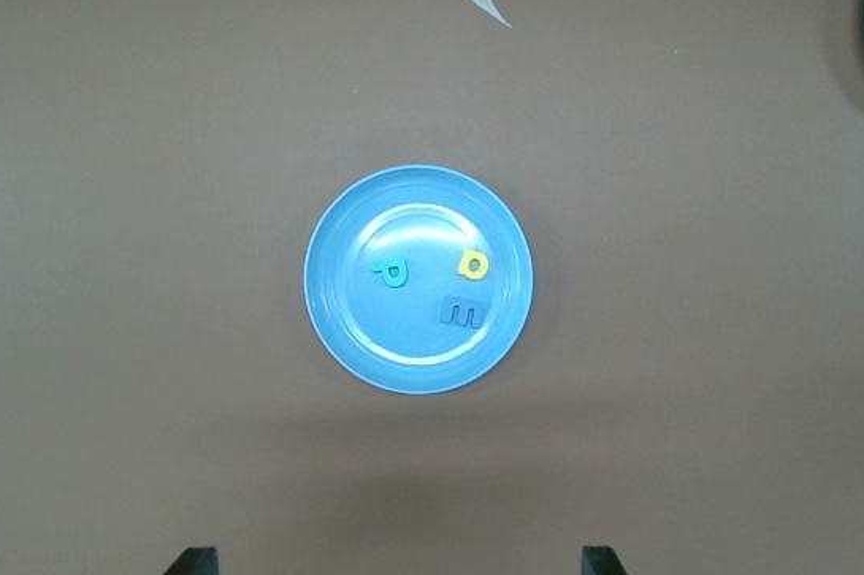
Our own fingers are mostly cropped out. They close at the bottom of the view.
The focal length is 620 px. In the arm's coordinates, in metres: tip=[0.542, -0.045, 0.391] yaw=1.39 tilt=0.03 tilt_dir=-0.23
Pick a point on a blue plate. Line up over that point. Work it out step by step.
Blue plate: pixel (405, 350)
Where the gripper would land: (430, 345)
Error right in the image ~ -0.022 m
Error up in the image ~ -0.005 m
Image right, in the arm's axes = (cos(yaw), sin(yaw)) = (cos(1.39), sin(1.39)) = (0.180, 0.984)
Image up, in the arm's axes = (-sin(yaw), cos(yaw)) = (-0.984, 0.180)
Move = error right * image right + error up * image up = -0.022 * (0.180, 0.984) + (-0.005) * (-0.984, 0.180) = (0.001, -0.023) m
Target = tip + move = (0.542, -0.045) + (0.001, -0.023) = (0.543, -0.068) m
Distance to move = sqrt(0.001**2 + (-0.023)**2) = 0.023 m
Lined up before moving (within 0.02 m)? 0.023 >= 0.02, so no
